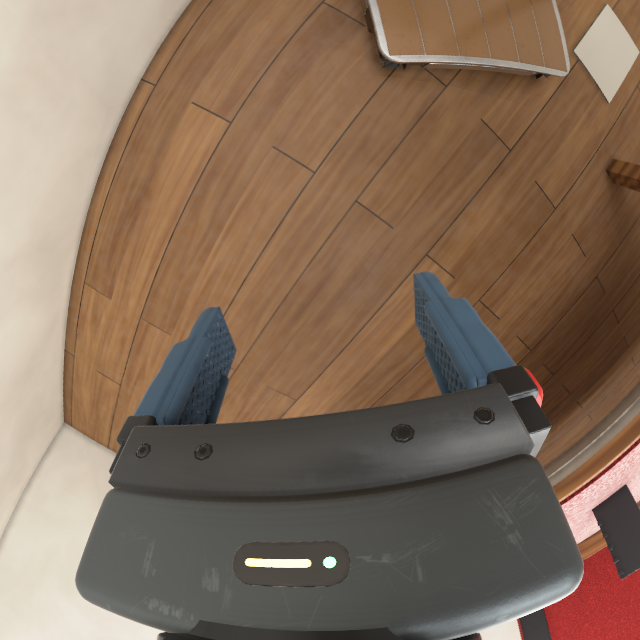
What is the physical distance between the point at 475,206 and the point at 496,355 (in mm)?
943

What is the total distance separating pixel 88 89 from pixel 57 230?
443 millimetres

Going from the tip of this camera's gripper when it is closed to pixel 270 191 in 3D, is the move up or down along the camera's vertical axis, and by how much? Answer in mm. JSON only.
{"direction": "up", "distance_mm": 361}

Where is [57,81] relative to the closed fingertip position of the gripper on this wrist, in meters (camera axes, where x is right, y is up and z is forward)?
(-0.548, 0.495, 0.196)

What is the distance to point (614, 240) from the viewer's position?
0.860 m

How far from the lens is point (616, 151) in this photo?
26.56 inches

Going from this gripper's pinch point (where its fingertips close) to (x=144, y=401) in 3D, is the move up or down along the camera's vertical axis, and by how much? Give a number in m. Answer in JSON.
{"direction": "down", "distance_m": 0.031}

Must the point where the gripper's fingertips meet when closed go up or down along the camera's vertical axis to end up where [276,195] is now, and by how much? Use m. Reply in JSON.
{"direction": "up", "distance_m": 0.351}

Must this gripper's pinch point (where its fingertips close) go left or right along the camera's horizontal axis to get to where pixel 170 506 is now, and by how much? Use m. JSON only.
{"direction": "left", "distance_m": 0.029}

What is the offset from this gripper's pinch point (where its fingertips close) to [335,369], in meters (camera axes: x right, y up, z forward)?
(0.059, -0.188, 1.012)

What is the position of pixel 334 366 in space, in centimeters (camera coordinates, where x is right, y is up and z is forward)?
(5.4, -17.3, 115.8)

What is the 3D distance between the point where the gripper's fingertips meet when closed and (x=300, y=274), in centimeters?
82.7

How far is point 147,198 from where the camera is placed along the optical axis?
82.2cm

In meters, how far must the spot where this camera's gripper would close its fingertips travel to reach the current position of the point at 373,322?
0.924

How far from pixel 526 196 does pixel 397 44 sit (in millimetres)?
625

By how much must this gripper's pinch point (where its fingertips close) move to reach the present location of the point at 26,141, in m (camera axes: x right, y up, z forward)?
(-0.627, 0.378, 0.225)

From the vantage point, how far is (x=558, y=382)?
1.252 metres

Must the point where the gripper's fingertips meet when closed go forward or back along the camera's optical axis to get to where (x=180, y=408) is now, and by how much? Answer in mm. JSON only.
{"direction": "back", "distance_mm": 59}

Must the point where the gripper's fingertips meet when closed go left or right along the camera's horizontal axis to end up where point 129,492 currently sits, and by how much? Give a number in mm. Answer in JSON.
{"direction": "left", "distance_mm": 42}

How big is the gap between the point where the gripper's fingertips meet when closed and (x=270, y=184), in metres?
0.780
